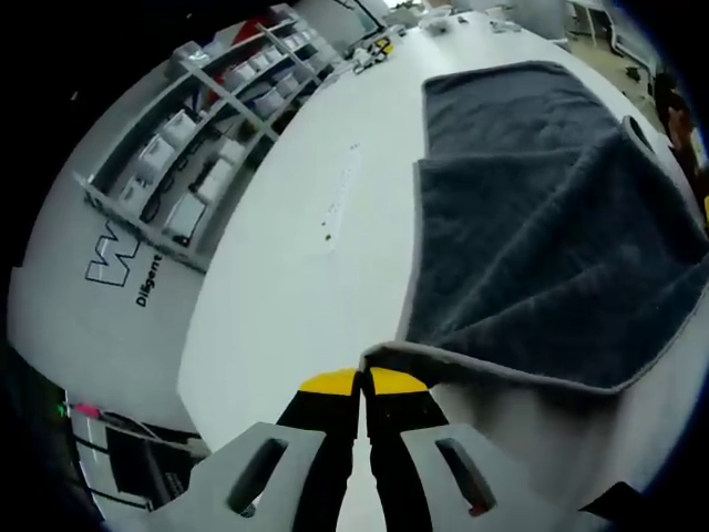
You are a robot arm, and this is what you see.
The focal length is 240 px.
How far is the white table at column 300, row 277 away from the dark grey towel at column 532, row 233? approximately 0.312 m
How much distance separates the camera from the white table at column 300, row 277? approximately 0.357 m
The surface at column 519, row 420 is how far from the surface at column 207, row 146? approximately 3.050 m
What's the camera depth reading for the surface at column 230, row 81? approximately 1.819 m
How far from the camera would you say the dark grey towel at column 532, row 233 is? approximately 0.155 m
Give the depth of the surface at column 519, row 420 relative to the camera. approximately 0.099 m
